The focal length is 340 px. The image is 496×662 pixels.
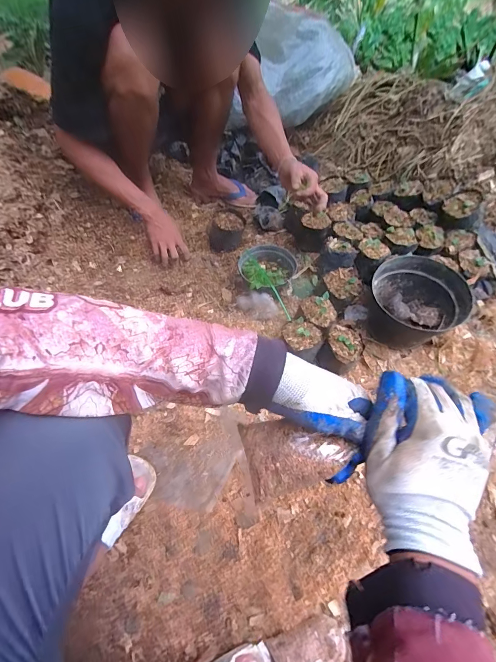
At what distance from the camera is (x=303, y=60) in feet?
3.902

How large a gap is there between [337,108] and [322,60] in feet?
0.530

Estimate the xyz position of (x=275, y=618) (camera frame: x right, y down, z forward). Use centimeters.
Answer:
(4.3, 49.2, 56.4)

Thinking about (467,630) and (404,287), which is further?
(404,287)

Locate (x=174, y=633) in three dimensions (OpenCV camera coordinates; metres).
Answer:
(-0.128, 0.514, 0.542)

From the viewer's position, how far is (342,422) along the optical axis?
0.972 feet

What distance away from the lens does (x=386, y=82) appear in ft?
4.128

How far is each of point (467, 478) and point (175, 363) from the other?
0.247 metres

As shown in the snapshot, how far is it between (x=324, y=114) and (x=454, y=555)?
147.2cm

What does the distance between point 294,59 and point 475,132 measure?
625mm

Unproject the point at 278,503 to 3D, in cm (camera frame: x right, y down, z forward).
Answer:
(5.5, 33.9, 65.4)

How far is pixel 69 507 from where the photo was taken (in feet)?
0.904

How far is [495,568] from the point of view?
66.4 centimetres

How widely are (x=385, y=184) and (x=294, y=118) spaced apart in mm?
431

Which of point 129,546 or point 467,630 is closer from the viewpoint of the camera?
point 467,630

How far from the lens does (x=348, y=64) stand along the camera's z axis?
131.3 centimetres

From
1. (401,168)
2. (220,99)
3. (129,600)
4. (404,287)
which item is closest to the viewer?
(129,600)

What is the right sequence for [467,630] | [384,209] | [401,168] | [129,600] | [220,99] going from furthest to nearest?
[401,168], [384,209], [220,99], [129,600], [467,630]

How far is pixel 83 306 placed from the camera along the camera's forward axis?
0.259 meters

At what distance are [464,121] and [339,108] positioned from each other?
1.340ft

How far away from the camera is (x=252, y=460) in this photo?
336 mm

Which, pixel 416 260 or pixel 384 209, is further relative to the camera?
pixel 384 209

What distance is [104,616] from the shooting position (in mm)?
535
